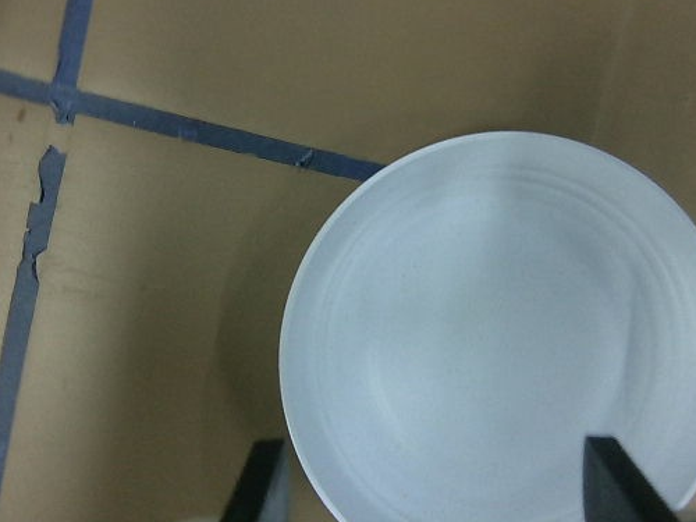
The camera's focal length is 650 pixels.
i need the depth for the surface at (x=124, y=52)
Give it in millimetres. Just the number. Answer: 277
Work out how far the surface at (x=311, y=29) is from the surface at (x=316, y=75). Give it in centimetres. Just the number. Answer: 2.0
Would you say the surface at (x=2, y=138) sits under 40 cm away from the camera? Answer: Yes.
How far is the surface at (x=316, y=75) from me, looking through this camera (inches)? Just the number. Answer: 11.3
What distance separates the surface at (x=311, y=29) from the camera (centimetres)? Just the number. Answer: 28.4
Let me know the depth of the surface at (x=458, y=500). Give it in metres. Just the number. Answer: 0.316
